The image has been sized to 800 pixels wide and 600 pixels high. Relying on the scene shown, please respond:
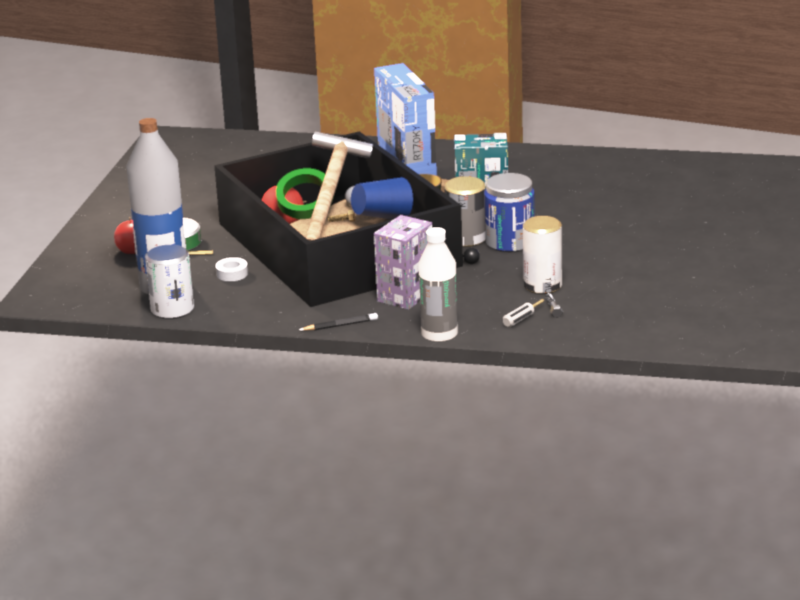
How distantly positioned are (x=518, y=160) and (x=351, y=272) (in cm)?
64.9

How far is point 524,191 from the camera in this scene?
3700mm

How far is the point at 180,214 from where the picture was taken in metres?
3.611

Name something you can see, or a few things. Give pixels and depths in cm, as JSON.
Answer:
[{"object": "can", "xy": [470, 207], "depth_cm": 373.5}]

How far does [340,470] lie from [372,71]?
4.513 feet

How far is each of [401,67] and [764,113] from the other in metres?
2.732

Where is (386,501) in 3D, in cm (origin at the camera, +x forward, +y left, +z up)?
(467.0, 3.0, -45.1)

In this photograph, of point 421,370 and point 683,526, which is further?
point 421,370

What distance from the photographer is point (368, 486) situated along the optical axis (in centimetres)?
472.9

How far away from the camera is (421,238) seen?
3.546 metres

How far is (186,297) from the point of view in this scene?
3.561 m

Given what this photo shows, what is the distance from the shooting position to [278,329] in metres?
3.518

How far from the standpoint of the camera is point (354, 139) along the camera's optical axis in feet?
12.984

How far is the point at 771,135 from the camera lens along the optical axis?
644.1 centimetres

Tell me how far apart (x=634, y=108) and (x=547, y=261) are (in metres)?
3.147

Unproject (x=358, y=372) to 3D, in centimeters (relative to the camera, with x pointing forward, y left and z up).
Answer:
(520.5, 10.4, -18.1)

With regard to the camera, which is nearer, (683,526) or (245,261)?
(245,261)

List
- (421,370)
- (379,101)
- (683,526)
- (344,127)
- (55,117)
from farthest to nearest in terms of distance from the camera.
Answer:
(55,117)
(344,127)
(421,370)
(683,526)
(379,101)
